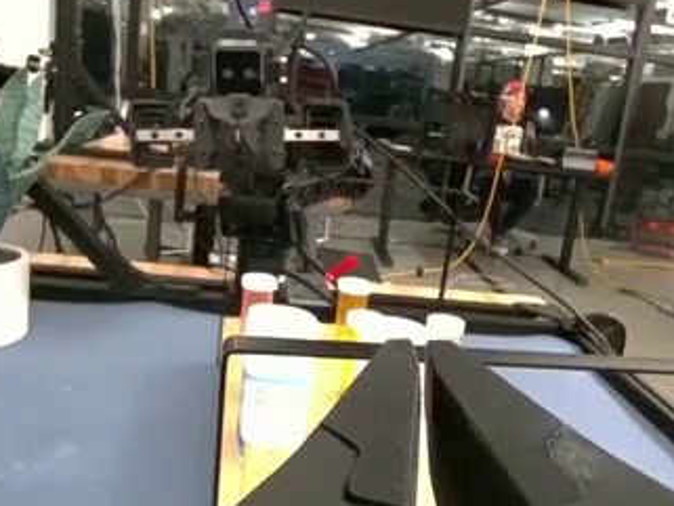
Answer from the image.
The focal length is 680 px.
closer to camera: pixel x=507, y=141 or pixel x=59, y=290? Pixel x=59, y=290.
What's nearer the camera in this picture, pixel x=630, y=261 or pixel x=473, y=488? Pixel x=473, y=488.
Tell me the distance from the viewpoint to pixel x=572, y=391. 0.65 metres.
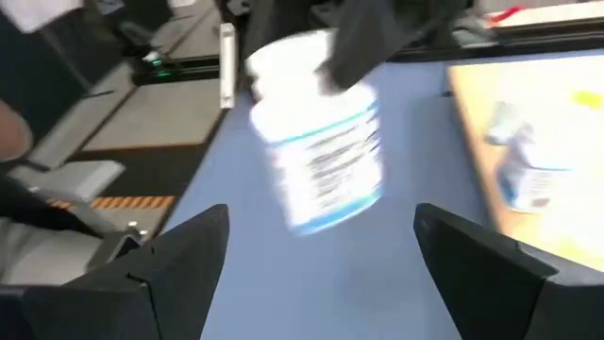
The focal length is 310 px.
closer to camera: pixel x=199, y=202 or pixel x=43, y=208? Pixel x=199, y=202.
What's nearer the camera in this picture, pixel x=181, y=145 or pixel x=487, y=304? Pixel x=487, y=304.
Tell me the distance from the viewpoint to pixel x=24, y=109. 2.11 metres.
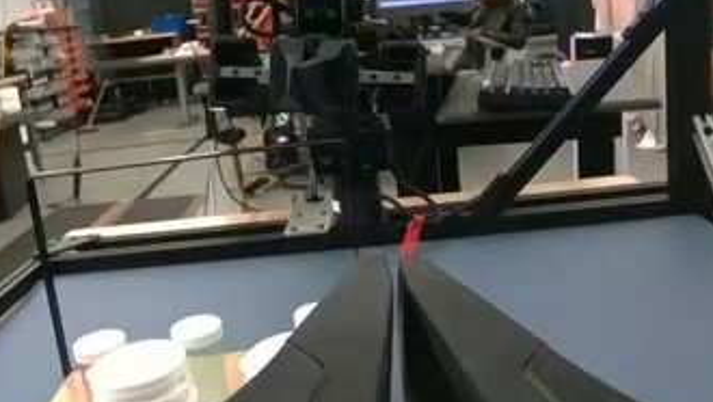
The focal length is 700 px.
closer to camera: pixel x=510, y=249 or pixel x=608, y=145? Pixel x=510, y=249.
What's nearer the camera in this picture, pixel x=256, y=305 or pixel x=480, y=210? Pixel x=256, y=305.
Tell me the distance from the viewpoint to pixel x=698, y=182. 0.66 metres.
